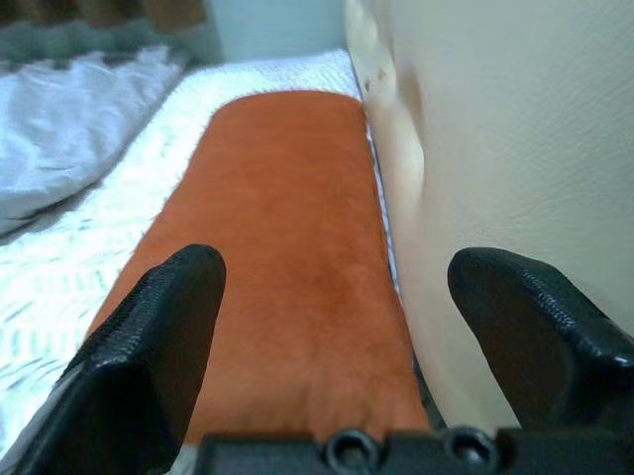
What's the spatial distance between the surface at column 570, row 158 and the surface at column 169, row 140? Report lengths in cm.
67.4
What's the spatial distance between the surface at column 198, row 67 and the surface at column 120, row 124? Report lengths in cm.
31.4
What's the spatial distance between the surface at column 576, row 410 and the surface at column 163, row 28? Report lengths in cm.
102.2
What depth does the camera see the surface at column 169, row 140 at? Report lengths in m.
0.688
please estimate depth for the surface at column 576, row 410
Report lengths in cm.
6.4
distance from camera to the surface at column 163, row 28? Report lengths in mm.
880
